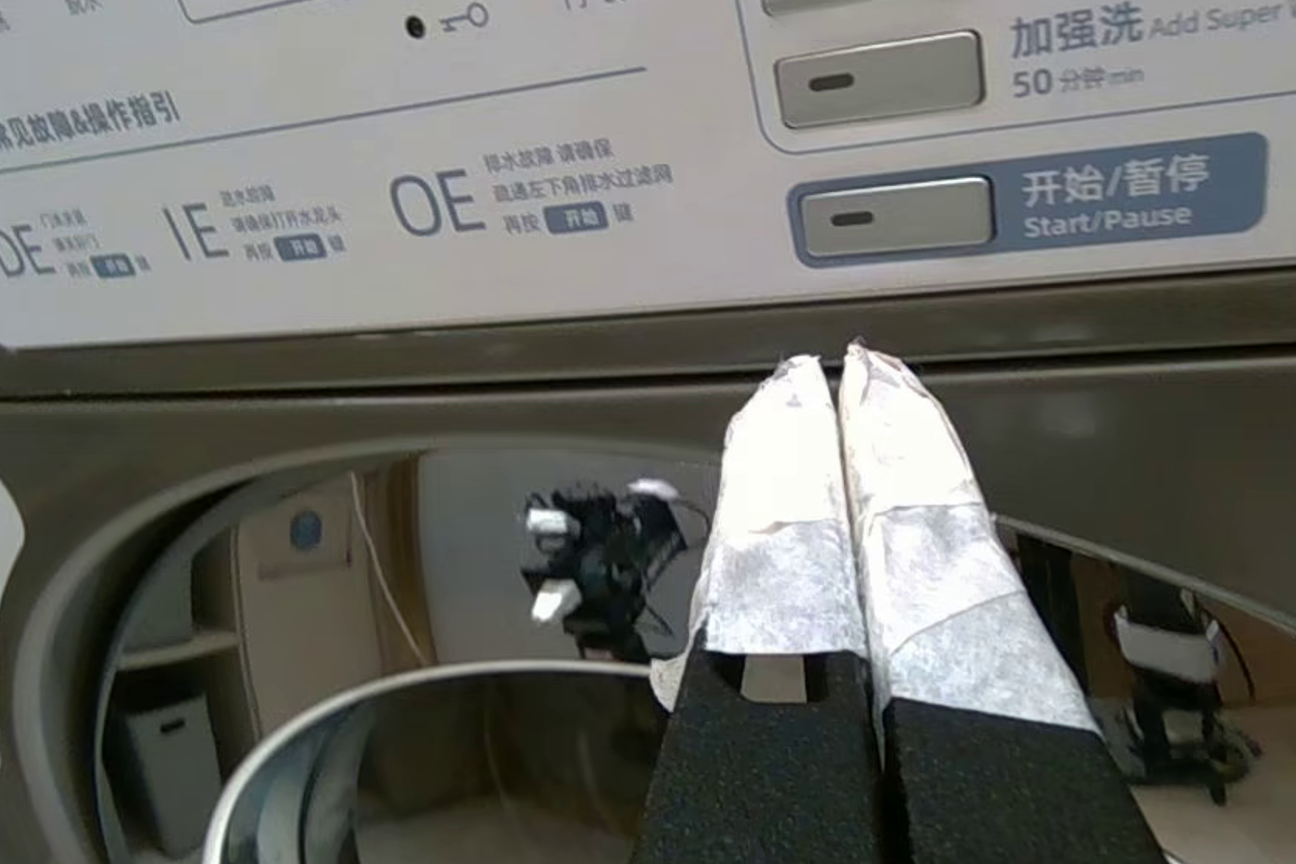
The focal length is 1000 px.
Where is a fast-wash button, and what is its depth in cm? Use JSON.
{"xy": [937, 212], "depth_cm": 15.8}
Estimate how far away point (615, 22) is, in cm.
15.4
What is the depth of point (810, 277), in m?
0.170
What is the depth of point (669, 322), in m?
0.182
